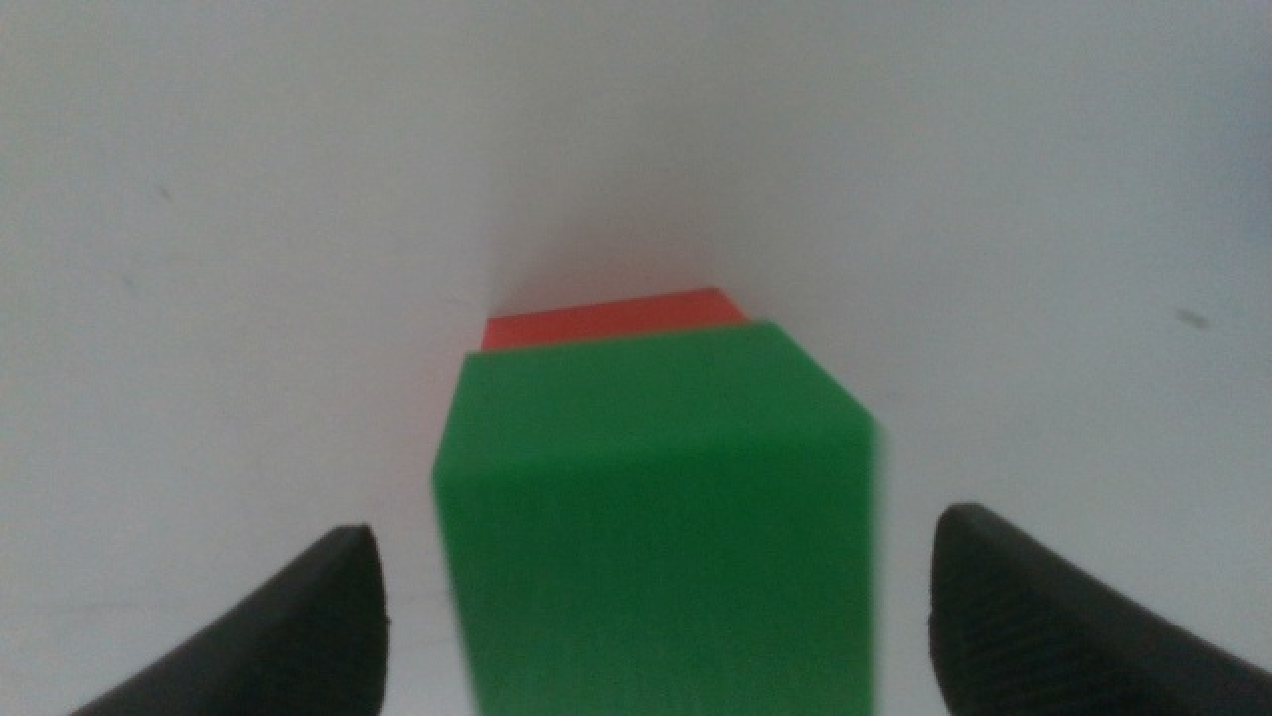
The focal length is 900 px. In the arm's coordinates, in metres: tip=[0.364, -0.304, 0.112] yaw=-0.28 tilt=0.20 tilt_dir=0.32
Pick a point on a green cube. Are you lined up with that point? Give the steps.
Green cube: pixel (656, 458)
Going straight down, the gripper lands at: (656, 569)
Gap right in the picture ≈ 0.001 m
Gap up in the picture ≈ 0.016 m
Picture right, in the arm's axes = (cos(yaw), sin(yaw)) = (cos(-0.28), sin(-0.28)) = (0.961, -0.276)
Picture up, in the arm's axes = (-sin(yaw), cos(yaw)) = (0.276, 0.961)
Move = gap right * picture right + gap up * picture up = 0.001 * (0.961, -0.276) + 0.016 * (0.276, 0.961) = (0.005, 0.015) m
New position = tip + move = (0.364, -0.304) + (0.005, 0.015) = (0.369, -0.289) m
Distance to move = sqrt(0.005^2 + 0.015^2) = 0.016 m
Lined up (within 0.02 m)? 0.016 < 0.02, so yes
